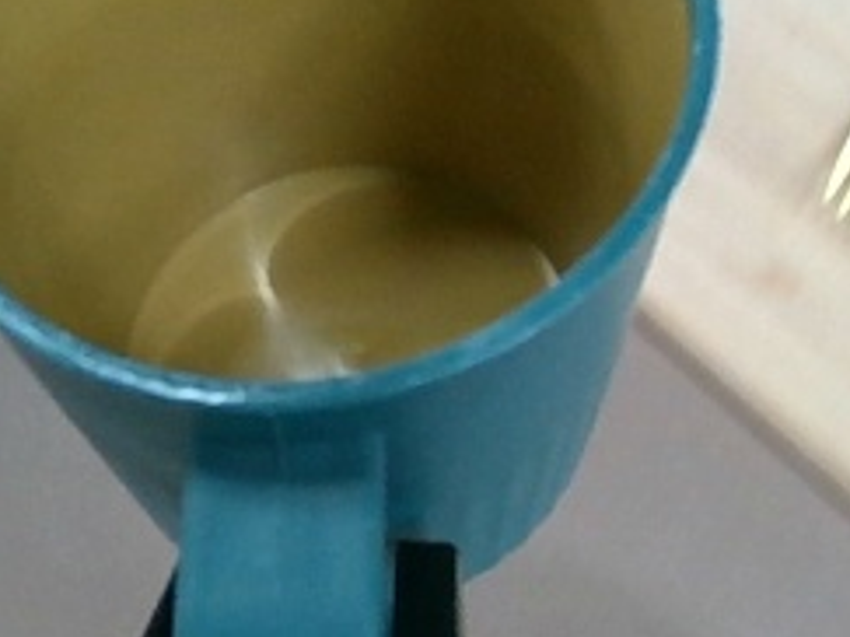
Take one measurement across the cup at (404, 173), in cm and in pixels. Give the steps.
Real size ≈ 6.9 cm
Endpoints: (34, 369), (714, 10)
Size in the image = √((714 - 34)² + (369 - 10)²) = 769 px
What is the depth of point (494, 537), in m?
0.167
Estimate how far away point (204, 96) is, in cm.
18.6
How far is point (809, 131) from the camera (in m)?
0.363
